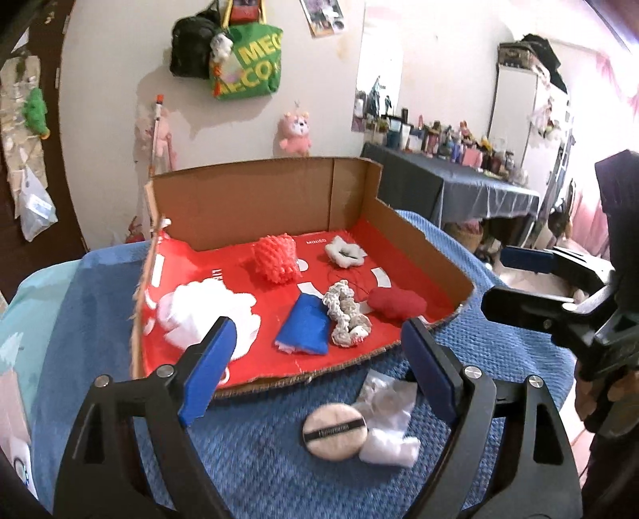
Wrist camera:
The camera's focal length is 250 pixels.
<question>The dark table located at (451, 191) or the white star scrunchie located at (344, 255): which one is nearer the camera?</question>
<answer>The white star scrunchie</answer>
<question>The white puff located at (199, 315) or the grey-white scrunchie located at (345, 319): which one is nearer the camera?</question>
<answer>The white puff</answer>
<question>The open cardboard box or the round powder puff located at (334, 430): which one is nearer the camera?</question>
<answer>The round powder puff</answer>
